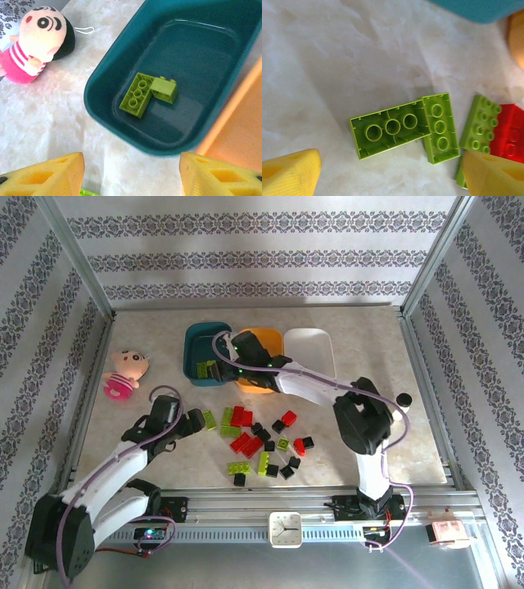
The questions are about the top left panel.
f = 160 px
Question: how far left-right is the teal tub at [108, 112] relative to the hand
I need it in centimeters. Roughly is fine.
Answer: Left 4 centimeters

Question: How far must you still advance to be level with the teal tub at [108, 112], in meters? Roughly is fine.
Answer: Roughly 0.15 meters

